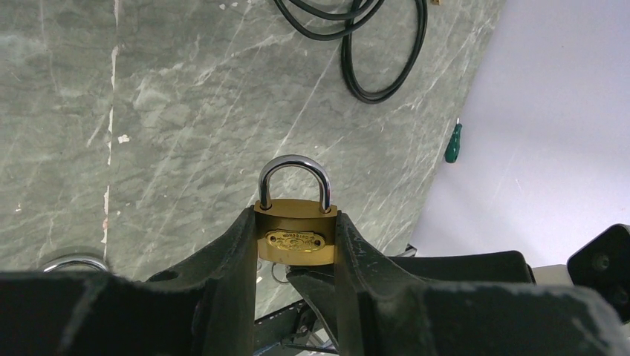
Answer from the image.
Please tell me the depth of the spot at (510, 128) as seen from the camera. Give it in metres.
0.623 metres
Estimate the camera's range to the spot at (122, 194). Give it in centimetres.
24.5 centimetres
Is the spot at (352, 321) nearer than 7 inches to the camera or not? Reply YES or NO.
YES
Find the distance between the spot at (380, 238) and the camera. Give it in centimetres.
60.9 centimetres
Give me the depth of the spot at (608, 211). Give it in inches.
20.9 inches
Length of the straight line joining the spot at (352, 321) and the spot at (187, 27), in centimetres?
23.0 centimetres
